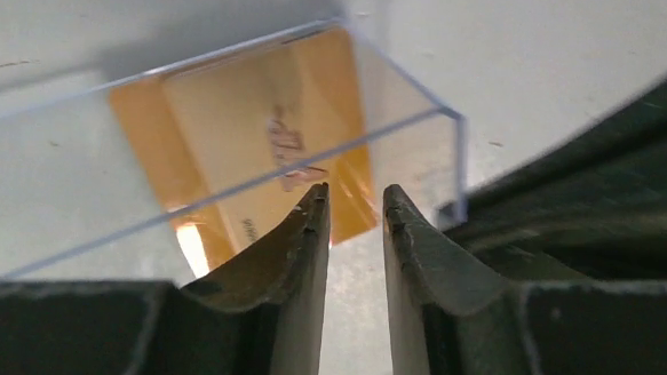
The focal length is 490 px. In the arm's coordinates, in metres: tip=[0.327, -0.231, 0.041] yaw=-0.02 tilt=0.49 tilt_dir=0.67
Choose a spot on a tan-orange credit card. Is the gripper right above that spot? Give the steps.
Tan-orange credit card: pixel (227, 119)
Spot straight below the gripper: (324, 146)
Gap right in the image ≈ -0.030 m
Gap up in the image ≈ 0.018 m
Image right, in the arm's axes = (cos(yaw), sin(yaw)) = (cos(-0.02), sin(-0.02)) = (1.000, -0.020)
Image up, in the arm's axes = (-sin(yaw), cos(yaw)) = (0.020, 1.000)
Move = gap right × image right + gap up × image up = -0.030 × (1.000, -0.020) + 0.018 × (0.020, 1.000) = (-0.030, 0.019) m
Target = tip + move = (0.327, -0.231) + (-0.030, 0.019) = (0.297, -0.212) m
Distance to move = √((-0.030)² + 0.019²) = 0.036 m
Lined up (within 0.02 m)? 0.036 ≥ 0.02, so no
